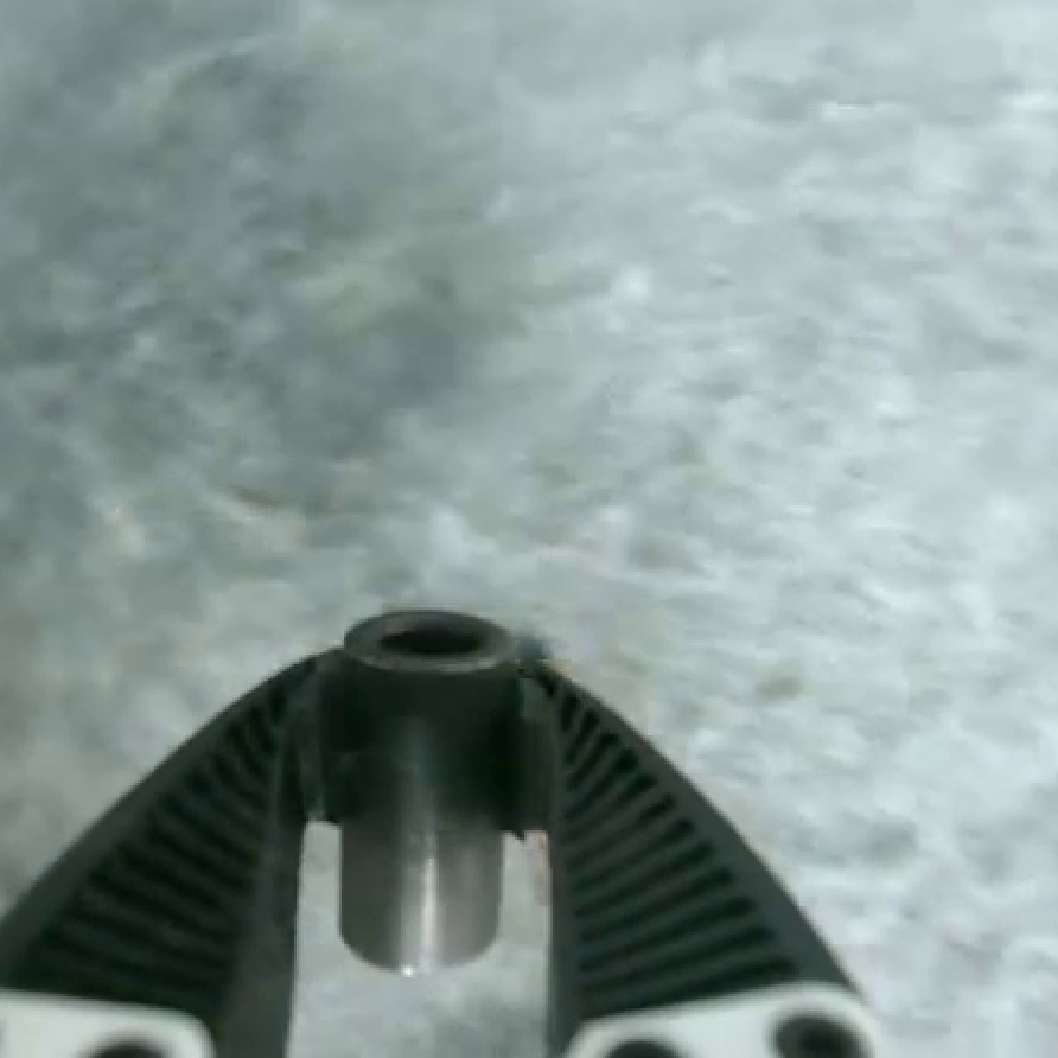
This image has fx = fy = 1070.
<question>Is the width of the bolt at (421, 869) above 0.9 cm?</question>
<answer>yep</answer>
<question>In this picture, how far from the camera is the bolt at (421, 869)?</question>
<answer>Around 11.6 cm.</answer>
